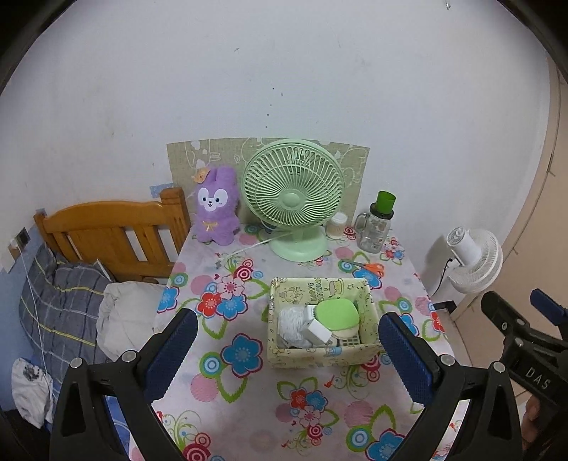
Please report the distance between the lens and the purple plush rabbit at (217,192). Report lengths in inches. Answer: 22.1 inches
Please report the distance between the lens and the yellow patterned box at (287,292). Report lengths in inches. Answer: 17.2 inches
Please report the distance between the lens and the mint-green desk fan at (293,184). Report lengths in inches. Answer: 15.8 inches
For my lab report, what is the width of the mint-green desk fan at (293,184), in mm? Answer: 210 millimetres
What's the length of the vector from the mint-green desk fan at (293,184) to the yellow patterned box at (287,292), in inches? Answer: 8.3 inches
